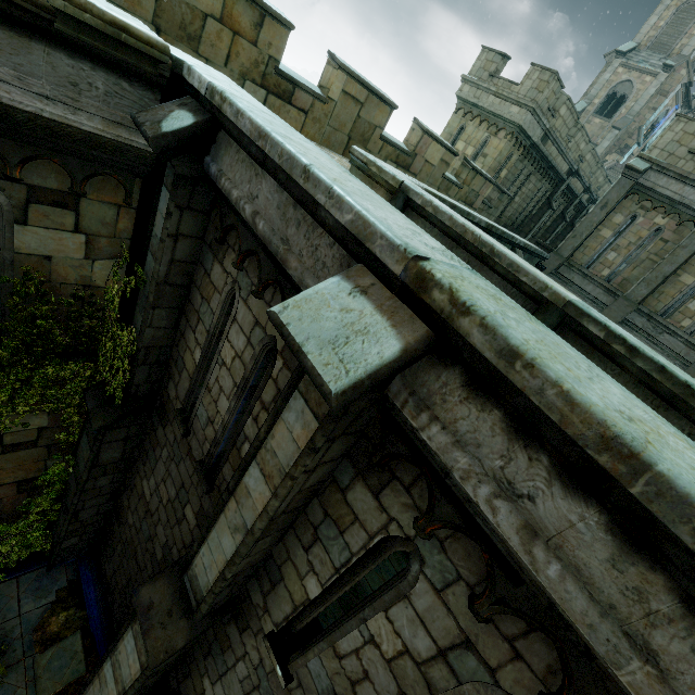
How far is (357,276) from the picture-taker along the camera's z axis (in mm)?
2225

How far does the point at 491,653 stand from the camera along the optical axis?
2.12 metres

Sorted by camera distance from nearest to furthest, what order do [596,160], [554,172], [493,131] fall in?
[493,131], [554,172], [596,160]

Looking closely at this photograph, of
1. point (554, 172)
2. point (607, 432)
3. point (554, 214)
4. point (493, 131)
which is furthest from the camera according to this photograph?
point (554, 214)

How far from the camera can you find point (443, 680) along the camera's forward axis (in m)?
2.36

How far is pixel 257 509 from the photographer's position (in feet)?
10.0

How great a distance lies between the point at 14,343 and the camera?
4895 millimetres

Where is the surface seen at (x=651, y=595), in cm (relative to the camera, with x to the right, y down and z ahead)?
(124, 102, 142)

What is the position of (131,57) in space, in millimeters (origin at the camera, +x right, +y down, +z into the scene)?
(-2206, -2973, 3557)

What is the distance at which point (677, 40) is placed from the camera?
93.4 ft

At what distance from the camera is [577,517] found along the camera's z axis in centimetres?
159

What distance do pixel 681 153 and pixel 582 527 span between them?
1708 cm

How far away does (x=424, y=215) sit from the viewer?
5.64 metres

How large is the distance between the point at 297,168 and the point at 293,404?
178cm

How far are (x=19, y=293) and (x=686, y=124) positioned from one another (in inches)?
760

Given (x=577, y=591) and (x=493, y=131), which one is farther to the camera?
(x=493, y=131)

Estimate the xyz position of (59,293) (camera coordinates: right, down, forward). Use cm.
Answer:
(-414, -77, 499)

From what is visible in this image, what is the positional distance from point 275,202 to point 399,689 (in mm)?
4036

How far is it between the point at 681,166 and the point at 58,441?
2001 cm

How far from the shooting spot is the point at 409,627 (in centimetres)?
254

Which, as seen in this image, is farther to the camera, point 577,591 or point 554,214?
point 554,214

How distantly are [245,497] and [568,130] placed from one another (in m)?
22.2

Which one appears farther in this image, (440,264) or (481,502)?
(440,264)
